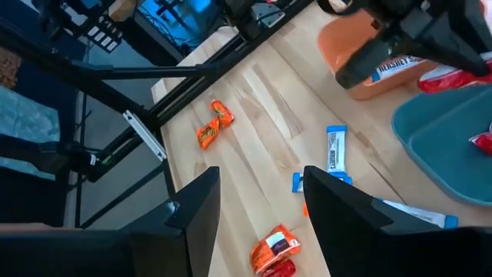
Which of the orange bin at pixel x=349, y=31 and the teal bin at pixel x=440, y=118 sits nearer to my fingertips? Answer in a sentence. The teal bin sits closer.
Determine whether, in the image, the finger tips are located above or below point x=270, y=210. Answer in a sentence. The finger tips appear above point x=270, y=210 in the image.
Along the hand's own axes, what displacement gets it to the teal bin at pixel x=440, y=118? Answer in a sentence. In the gripper's own frame, the offset from the fingertips to the teal bin at pixel x=440, y=118 is 271 mm to the right, 44 mm down and 247 mm forward.
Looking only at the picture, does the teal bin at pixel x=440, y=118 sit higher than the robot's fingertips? Yes.
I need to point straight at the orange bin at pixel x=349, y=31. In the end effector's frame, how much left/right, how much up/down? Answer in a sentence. It's 180 mm to the right and 79 mm up in the gripper's frame.
